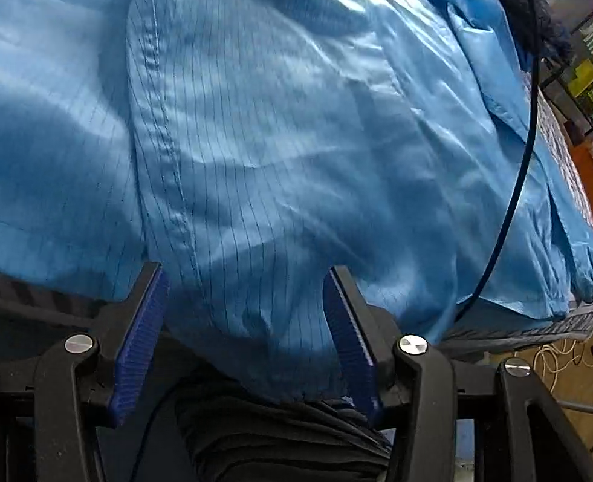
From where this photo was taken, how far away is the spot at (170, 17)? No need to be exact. Around 7 in.
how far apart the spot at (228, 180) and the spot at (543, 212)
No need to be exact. Around 14 in.
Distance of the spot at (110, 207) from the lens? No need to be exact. Around 5 in.
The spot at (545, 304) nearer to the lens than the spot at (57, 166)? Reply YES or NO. NO.
